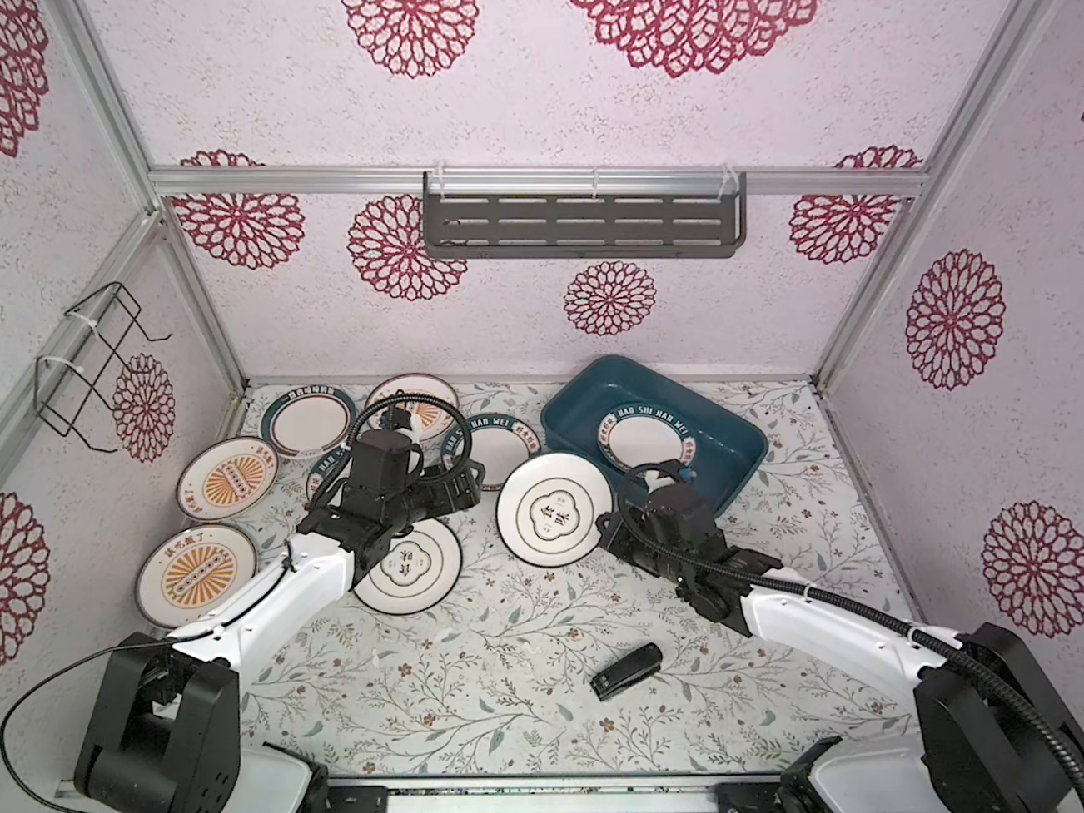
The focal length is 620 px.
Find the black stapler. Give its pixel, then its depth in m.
(651, 655), 0.849 m
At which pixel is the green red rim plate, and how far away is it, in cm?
(301, 422), 117.0 cm
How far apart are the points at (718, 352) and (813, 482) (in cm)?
32.9
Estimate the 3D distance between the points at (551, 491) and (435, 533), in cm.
21.0
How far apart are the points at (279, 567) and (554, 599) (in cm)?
50.0
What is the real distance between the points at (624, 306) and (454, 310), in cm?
32.1
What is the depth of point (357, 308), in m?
1.160
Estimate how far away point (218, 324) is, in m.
1.161
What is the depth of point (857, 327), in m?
1.162
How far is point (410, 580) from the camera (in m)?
0.962
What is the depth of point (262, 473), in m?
1.082
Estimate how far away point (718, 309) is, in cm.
117.4
